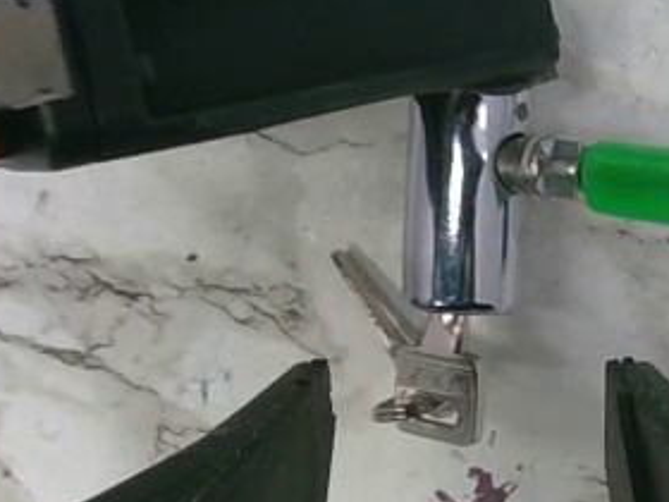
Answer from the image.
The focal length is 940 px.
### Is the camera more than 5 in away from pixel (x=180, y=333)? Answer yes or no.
yes

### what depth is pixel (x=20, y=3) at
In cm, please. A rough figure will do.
9

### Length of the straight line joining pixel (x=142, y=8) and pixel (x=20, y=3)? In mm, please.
30

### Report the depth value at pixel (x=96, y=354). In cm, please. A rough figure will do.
23

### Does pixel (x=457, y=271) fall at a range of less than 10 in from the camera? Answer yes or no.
yes

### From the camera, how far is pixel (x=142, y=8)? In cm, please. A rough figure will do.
12

